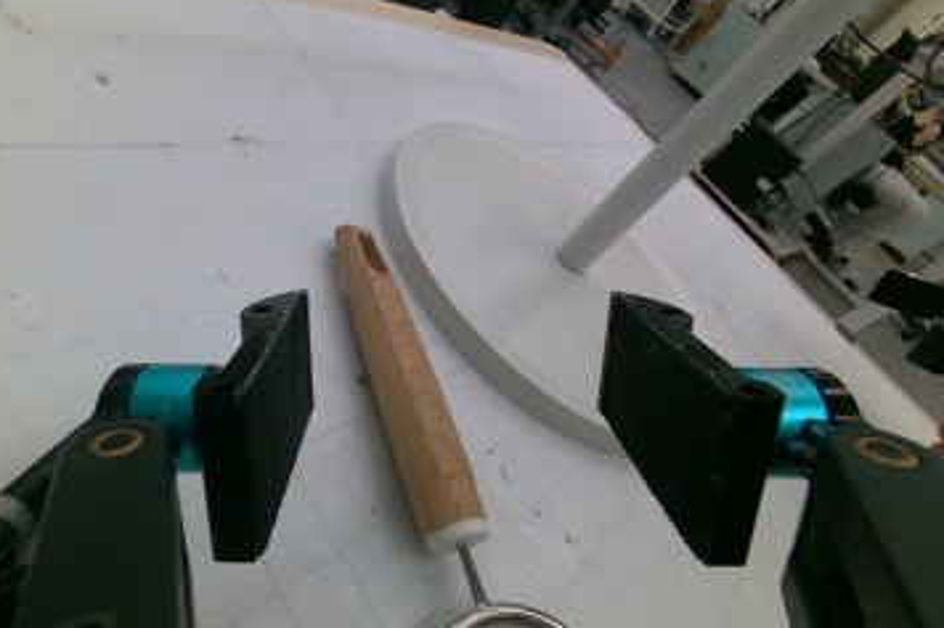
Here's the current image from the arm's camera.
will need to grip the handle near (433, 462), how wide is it 0.018 m
